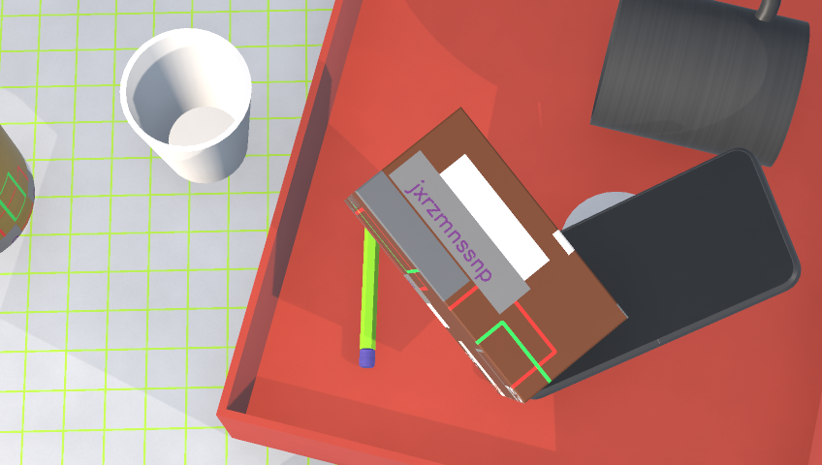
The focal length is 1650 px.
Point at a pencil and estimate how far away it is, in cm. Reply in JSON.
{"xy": [368, 301], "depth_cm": 87.5}
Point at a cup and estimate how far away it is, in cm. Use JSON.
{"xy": [190, 102], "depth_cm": 90.4}
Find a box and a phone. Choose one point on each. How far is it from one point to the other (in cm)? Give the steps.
Box: pixel (486, 258), depth ≈ 76.2 cm
Phone: pixel (682, 258), depth ≈ 82.6 cm
Offset in the image plane ≈ 10.2 cm
Depth offset = 82.6 - 76.2 = 6.4 cm
Straight-line distance = √(offset in the image plane² + depth offset²) = √(10.2² + 6.4²) = 12.0 cm
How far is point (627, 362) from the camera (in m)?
0.874
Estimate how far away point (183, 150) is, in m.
0.820
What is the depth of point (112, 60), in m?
0.923
